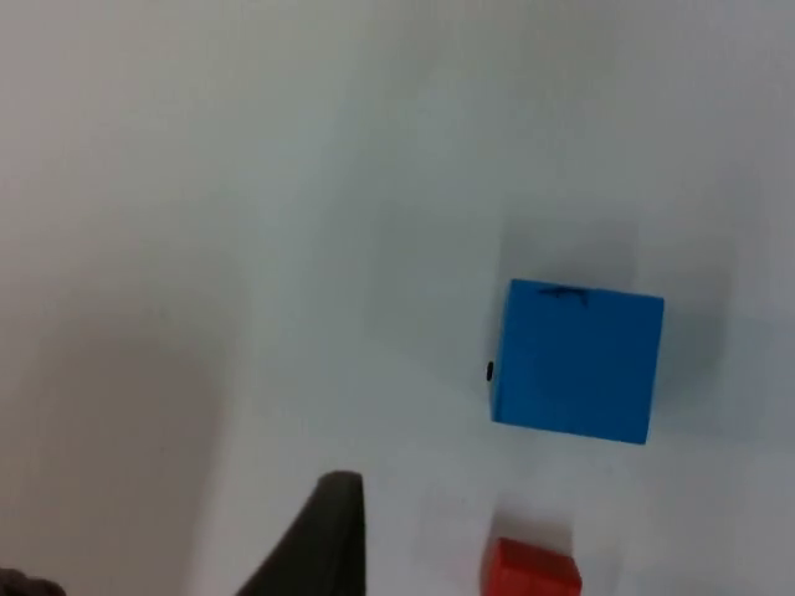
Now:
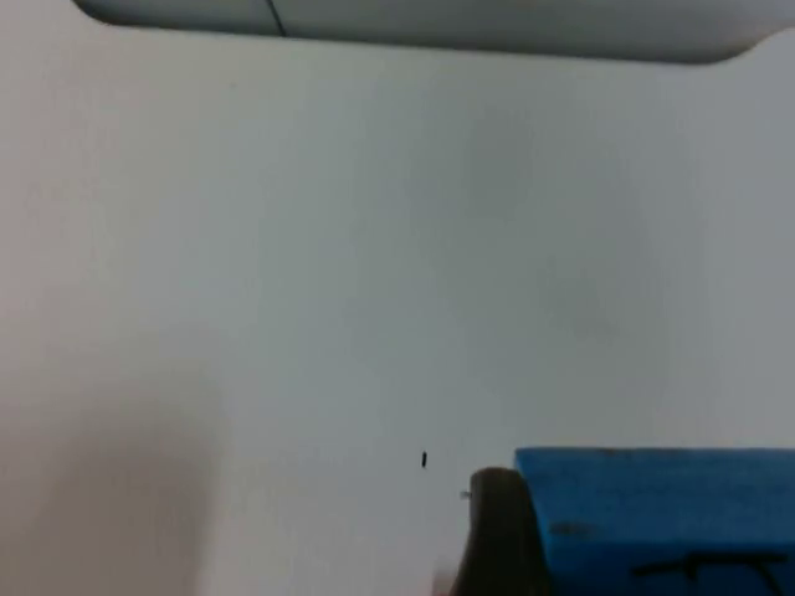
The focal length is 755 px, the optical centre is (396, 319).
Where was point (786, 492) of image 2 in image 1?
on the gripper
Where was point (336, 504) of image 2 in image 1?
[381, 433]
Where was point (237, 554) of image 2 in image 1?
[261, 481]
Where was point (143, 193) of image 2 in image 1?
[157, 24]
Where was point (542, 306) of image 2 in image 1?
[663, 203]
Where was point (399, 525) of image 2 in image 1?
[457, 464]
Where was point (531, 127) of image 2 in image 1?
out of view
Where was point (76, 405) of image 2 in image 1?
[73, 290]
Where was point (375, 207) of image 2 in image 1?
[454, 60]
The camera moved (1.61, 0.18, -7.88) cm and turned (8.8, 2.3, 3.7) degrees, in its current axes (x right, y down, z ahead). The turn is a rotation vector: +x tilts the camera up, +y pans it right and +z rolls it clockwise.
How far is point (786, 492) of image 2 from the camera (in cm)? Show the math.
Same point in image 1: it moves with the camera, so can't triangulate
Depth ≈ 10.9 cm
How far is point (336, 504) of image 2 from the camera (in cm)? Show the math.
Same point in image 1: (381, 433)
Lens distortion: small
With the camera's turn undone = (381, 433) rotated by (-8.8, -2.3, -3.7) degrees = (361, 557)
Parallax in y = 557 - 504 = 53 px
Pixels from centre = 557 - 319 = 238 px
Depth = (focal length × move down - pixels from centre × move ahead) / parallax = (755 × 0.18 - 238 × (-7.88)) / 53 = (135.9 - (-1875.44)) / 53 = 2011.34 / 53 = 37.9 cm
